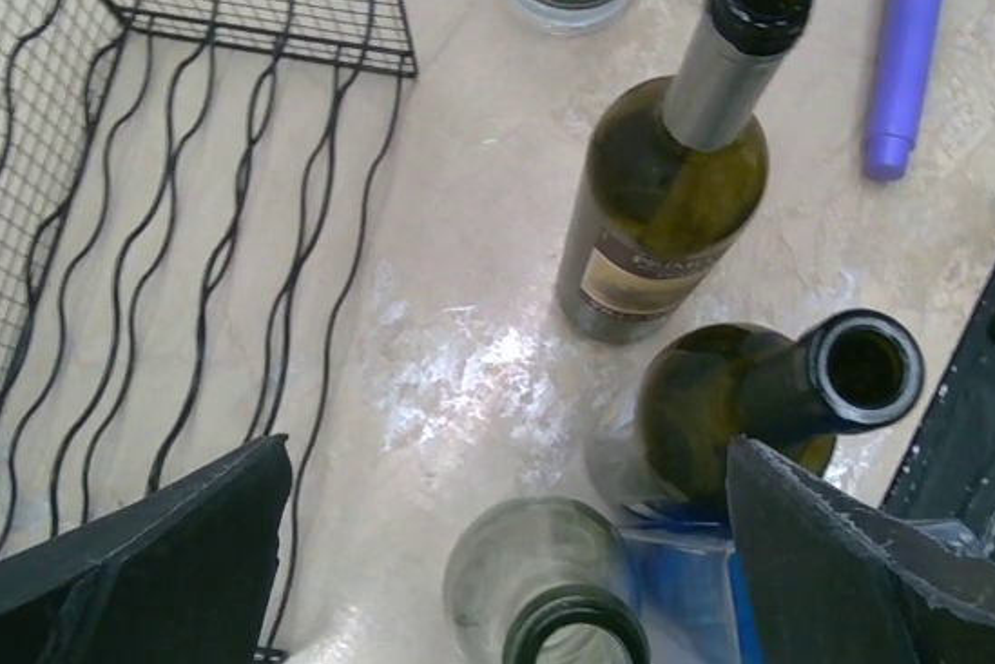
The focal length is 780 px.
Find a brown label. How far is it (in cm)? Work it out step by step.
Position in the image: (635, 287)
Edge pixels: (584, 270), (693, 288)
Apparent size = √((693 - 584)² + (288 - 270)²) = 110 px
Physical size ≈ 5.1 cm
Depth = focal length × physical size / apparent size = 780 × 5.1 / 110 = 36.2 cm
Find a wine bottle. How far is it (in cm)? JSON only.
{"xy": [849, 369], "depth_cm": 19.2}
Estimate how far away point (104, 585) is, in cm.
8.4
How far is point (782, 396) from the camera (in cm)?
20.5
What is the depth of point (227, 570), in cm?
11.7
